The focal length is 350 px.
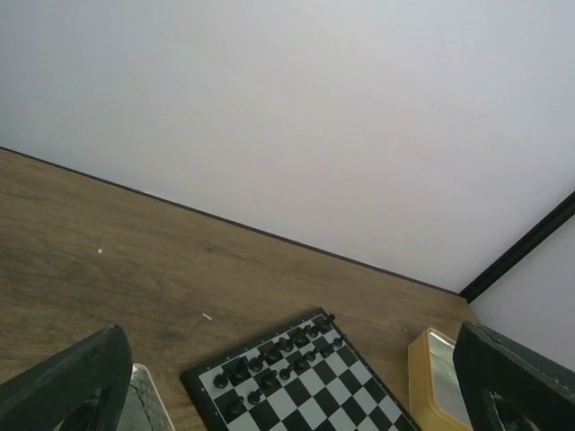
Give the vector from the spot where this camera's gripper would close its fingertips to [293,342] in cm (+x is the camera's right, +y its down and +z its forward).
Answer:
(0.3, 15.2, 43.6)

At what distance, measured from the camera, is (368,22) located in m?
0.55

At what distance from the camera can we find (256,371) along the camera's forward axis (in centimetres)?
46.2

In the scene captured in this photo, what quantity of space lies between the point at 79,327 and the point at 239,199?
37.8cm

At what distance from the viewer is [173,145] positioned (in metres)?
0.63

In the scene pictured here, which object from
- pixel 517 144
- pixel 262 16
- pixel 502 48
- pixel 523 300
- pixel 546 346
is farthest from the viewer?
pixel 523 300

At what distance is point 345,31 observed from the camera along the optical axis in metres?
0.56

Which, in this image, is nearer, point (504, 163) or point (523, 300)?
point (504, 163)

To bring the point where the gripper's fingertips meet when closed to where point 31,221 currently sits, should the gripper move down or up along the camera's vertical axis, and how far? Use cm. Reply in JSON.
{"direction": "up", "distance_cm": 3.1}

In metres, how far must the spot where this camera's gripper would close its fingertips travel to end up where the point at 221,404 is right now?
0.37

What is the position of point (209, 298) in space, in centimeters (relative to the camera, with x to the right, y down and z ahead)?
(-12.5, 12.3, 54.2)

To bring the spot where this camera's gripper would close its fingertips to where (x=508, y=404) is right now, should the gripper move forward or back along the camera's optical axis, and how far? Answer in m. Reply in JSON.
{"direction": "back", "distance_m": 0.019}

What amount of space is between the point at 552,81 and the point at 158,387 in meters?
0.83

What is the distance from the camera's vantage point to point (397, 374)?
2.009 ft

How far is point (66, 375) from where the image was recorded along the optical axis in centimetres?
6.9

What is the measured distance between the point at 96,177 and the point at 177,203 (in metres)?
0.15

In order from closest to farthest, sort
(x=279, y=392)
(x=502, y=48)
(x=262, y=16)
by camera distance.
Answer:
(x=279, y=392), (x=262, y=16), (x=502, y=48)

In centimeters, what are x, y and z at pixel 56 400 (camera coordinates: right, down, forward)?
(-4.4, 3.4, 6.6)

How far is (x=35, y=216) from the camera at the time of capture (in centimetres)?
50.1

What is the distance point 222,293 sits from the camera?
56.4 centimetres

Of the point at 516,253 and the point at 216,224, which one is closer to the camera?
the point at 216,224

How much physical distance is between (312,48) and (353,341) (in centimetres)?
50.2

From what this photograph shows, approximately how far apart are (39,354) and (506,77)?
32.38 inches

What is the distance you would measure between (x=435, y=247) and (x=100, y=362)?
90.2 centimetres

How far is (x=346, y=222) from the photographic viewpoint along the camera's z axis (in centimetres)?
79.3

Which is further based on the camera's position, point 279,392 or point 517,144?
point 517,144

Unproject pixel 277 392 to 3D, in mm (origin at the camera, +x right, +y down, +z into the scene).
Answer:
(-18, 227, 456)
